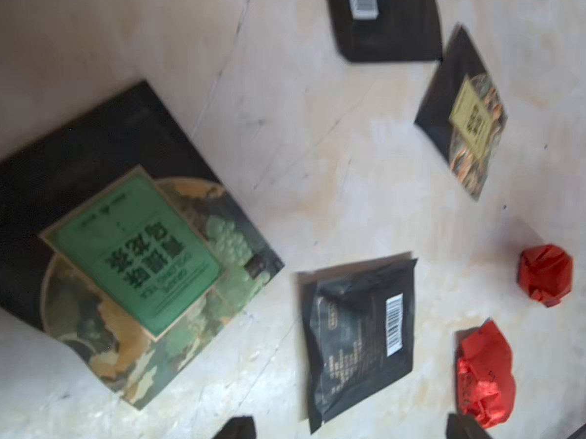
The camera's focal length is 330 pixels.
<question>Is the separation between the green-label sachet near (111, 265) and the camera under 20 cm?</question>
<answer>yes</answer>
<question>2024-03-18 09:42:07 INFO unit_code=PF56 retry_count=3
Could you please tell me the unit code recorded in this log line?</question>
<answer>The unit code is PF56.</answer>
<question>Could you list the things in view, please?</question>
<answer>There are four dark packets, two red-wrapped items, and the dark tips of what look like gripper fingers at the bottom edge.</answer>
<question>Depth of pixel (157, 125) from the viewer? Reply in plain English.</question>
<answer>I'd say 14.1 cm.</answer>
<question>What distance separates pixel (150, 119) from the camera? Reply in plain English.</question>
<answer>It's about 14.0 cm away.</answer>
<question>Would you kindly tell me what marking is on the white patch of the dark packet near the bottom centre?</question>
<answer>It has a barcode printed in dark lines.</answer>
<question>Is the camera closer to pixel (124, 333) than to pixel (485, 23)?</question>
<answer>yes</answer>
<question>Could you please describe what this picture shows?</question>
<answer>Several dark packets, one with a large green label, lie on a pale, marked surface alongside two items in shiny red wrapping.</answer>
